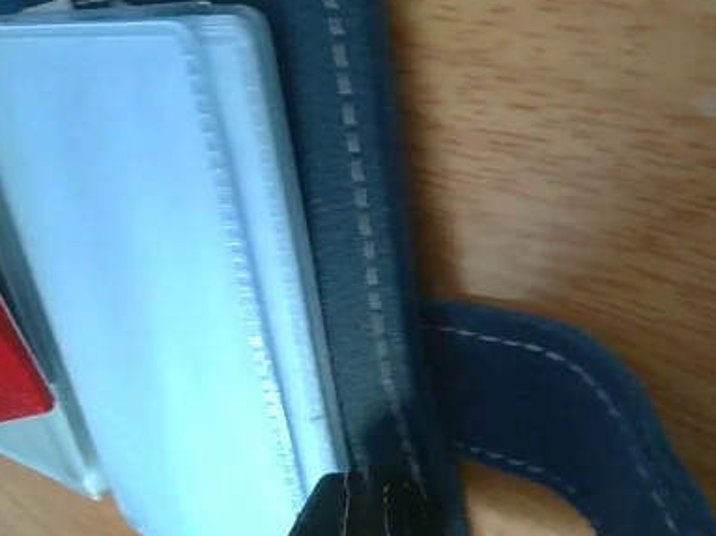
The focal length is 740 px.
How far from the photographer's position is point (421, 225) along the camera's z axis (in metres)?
0.081

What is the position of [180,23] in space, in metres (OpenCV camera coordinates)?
(-0.019, -0.026, 0.076)

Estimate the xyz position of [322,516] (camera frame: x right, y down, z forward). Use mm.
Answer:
(-4, 26, 79)

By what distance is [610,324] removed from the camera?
7.2cm

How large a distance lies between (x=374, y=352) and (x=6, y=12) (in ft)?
0.238

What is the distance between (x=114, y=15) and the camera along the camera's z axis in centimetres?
8.4

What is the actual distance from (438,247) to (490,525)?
4.0cm

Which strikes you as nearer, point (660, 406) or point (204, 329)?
point (660, 406)

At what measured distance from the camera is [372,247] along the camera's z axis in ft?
0.259

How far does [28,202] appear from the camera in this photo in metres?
0.113

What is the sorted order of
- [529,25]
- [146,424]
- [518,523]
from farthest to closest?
[146,424] → [518,523] → [529,25]

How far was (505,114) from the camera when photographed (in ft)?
0.225

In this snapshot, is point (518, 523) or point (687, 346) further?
point (518, 523)

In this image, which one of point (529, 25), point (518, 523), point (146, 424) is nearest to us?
point (529, 25)

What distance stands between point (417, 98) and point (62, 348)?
86 millimetres

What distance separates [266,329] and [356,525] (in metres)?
0.026

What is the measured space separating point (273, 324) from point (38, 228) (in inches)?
1.93

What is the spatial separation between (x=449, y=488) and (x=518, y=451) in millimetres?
13

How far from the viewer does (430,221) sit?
80mm

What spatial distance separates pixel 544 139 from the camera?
0.067m

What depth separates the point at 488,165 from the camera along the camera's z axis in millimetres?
72

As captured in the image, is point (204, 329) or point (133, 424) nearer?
point (204, 329)

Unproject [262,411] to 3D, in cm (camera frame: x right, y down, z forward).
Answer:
(-1.3, 1.9, 9.8)
